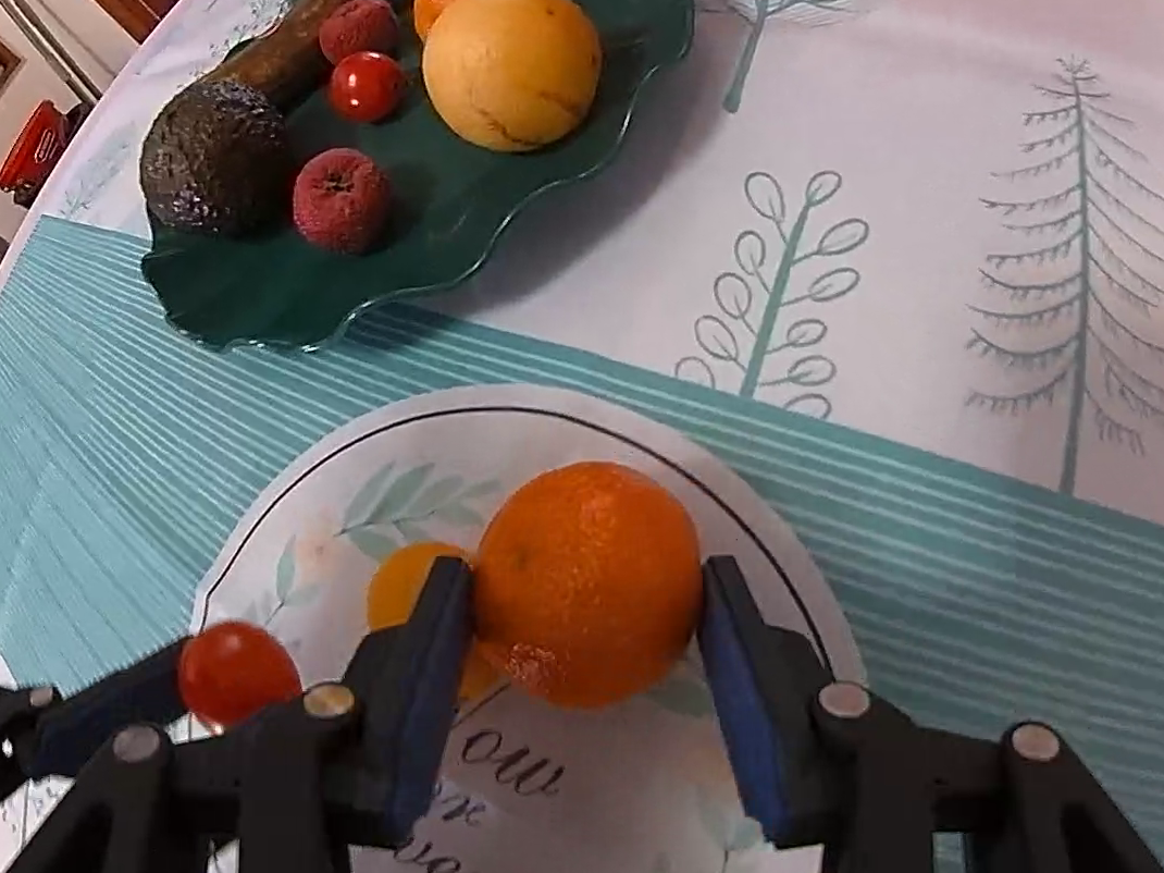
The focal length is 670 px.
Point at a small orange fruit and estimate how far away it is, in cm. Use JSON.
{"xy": [590, 562], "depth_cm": 10.5}
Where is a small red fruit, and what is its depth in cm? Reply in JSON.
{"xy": [366, 85], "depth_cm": 20.9}
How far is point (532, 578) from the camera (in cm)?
10.7
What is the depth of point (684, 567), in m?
0.110
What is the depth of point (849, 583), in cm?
13.0
